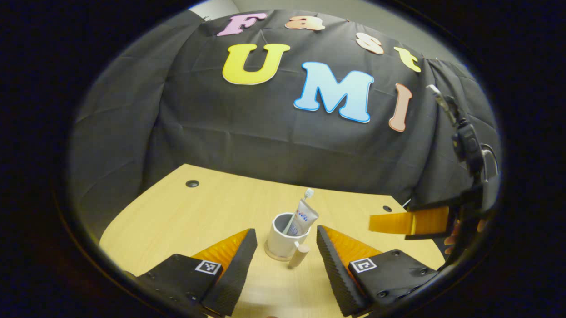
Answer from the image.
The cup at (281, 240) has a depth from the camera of twenty-seven centimetres.
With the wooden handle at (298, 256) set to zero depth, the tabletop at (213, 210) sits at twenty centimetres.
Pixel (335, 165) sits seventy-eight centimetres from the camera.
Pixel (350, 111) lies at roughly seventy centimetres from the camera.
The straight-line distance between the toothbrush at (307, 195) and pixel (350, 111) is sixty-two centimetres.
